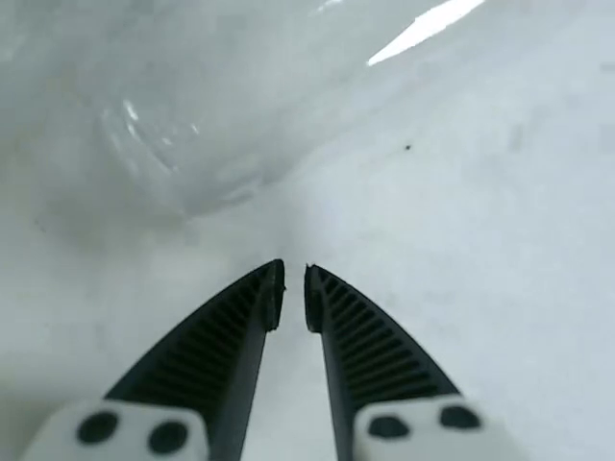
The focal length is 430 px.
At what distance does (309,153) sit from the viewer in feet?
0.425

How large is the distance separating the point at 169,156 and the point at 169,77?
0.87 inches

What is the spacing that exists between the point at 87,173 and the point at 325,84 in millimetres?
76

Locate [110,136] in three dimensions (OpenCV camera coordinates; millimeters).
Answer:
(-60, -28, 128)

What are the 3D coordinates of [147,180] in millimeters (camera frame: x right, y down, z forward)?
(-51, -15, 132)

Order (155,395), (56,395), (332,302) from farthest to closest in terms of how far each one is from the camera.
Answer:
(56,395), (332,302), (155,395)

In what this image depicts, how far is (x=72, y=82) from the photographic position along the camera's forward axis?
0.122 metres

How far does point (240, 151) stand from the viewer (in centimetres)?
12.8

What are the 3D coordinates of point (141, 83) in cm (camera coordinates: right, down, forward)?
(-4.8, -4.1, 12.1)

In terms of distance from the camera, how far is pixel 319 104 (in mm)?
124

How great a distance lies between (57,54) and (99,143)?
26 mm

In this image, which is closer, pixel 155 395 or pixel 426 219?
pixel 155 395

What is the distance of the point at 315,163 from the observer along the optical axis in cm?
13.1

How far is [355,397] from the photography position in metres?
0.087

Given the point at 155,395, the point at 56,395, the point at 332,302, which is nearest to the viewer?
the point at 155,395

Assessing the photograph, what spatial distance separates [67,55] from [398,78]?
9.1 centimetres

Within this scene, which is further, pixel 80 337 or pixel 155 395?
pixel 80 337

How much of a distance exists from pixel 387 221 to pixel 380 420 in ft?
0.235

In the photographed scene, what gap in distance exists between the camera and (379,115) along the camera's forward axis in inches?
4.94

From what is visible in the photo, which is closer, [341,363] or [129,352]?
[341,363]

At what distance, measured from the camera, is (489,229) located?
0.448 ft

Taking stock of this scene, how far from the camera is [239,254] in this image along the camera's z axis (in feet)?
0.466

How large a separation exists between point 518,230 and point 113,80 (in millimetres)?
129
